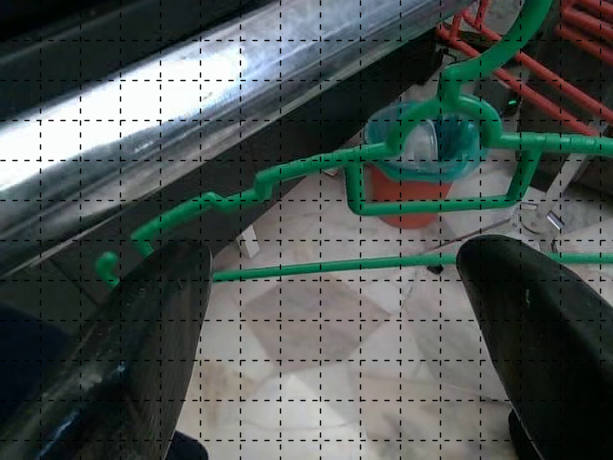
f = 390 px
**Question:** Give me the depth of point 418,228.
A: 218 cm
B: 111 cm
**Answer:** B

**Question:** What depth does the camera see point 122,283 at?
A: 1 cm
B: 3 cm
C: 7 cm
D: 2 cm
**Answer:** C

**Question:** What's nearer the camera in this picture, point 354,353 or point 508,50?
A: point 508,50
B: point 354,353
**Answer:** A

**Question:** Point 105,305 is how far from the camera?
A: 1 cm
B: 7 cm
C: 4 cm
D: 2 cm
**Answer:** B

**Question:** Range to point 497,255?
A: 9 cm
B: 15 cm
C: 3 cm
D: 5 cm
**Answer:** A

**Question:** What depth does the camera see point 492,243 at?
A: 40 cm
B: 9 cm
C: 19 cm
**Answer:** B

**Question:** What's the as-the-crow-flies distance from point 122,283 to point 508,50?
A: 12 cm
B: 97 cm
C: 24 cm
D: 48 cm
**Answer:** A

